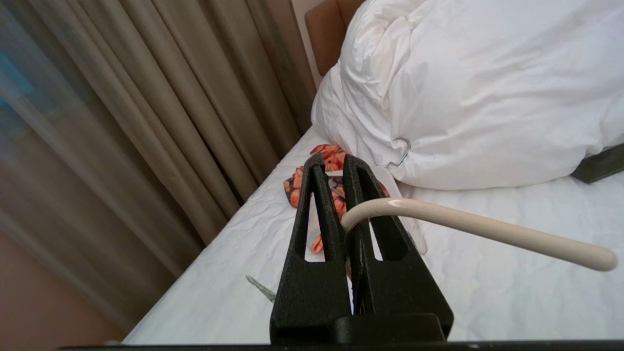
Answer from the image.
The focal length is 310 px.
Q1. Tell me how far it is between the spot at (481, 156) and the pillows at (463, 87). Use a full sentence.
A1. The distance separating the spot at (481, 156) and the pillows at (463, 87) is roughly 0.163 m.

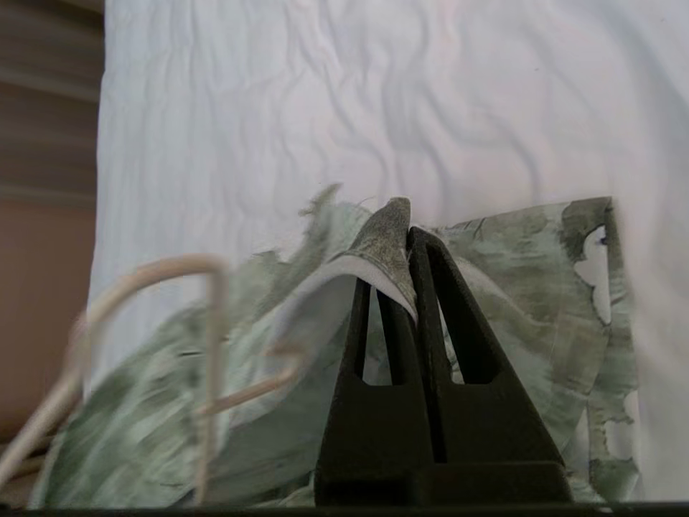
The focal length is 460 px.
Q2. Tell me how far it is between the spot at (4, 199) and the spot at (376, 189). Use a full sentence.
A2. The distance separating the spot at (4, 199) and the spot at (376, 189) is roughly 1.176 m.

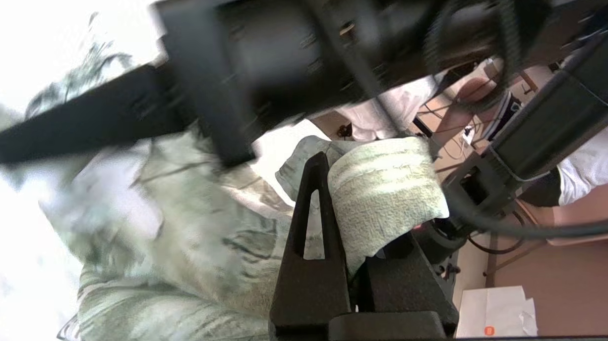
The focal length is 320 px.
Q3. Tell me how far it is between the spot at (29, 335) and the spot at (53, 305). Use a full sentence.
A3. The distance separating the spot at (29, 335) and the spot at (53, 305) is roughly 0.027 m.

